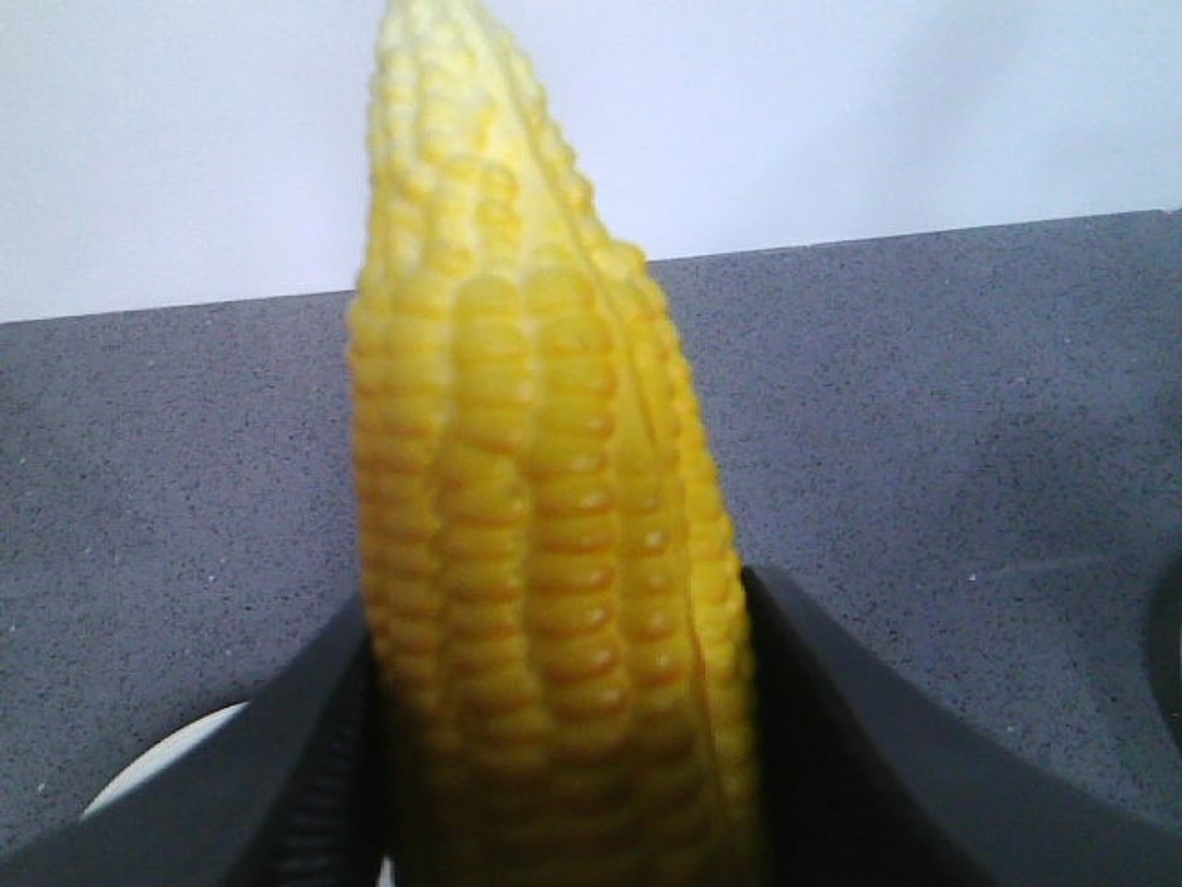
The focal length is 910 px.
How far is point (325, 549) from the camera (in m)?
0.496
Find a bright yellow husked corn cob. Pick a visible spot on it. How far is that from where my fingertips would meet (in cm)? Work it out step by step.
Where the fingertips would meet: pixel (571, 634), depth: about 12.0 cm
Bright yellow husked corn cob: pixel (556, 610), depth: about 8.9 cm
Forward = object depth - fingertip depth = 8.9 - 12.0 = -3.1 cm
Right of the fingertips: about -0.1 cm
Down from the fingertips: about -1.0 cm
Total distance = sqrt(forward^2 + right^2 + down^2) = sqrt((-3.1)^2 + (-0.1)^2 + (-1.0)^2) = 3.3 cm
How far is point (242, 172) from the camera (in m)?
0.533
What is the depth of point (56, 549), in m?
0.495
